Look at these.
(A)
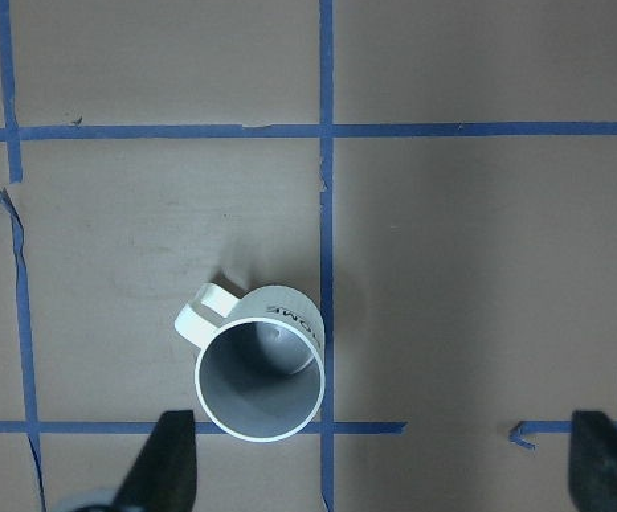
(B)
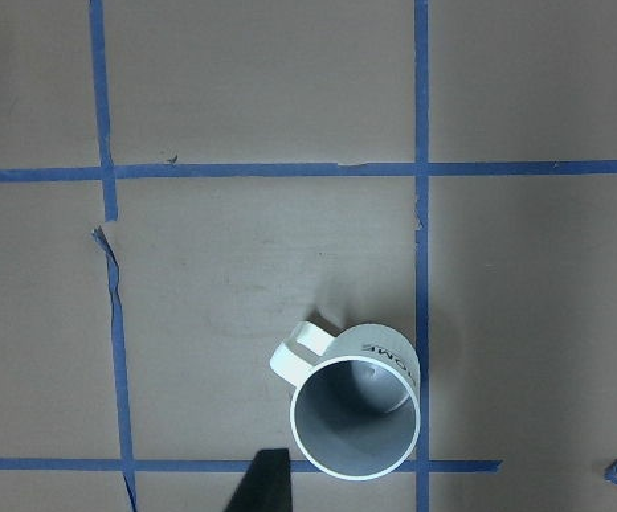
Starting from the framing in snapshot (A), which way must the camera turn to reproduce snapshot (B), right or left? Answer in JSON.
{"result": "left"}
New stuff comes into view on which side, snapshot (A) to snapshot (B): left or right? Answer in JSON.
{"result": "left"}
